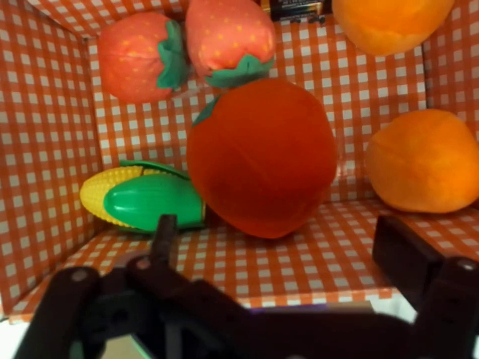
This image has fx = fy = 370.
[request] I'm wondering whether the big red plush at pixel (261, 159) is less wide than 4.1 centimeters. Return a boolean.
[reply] false
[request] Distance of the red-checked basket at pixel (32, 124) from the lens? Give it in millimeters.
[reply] about 195 millimeters
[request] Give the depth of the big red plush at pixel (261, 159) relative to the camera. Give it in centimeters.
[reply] about 17.2 centimeters
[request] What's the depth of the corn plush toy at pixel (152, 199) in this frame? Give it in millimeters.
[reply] about 209 millimeters
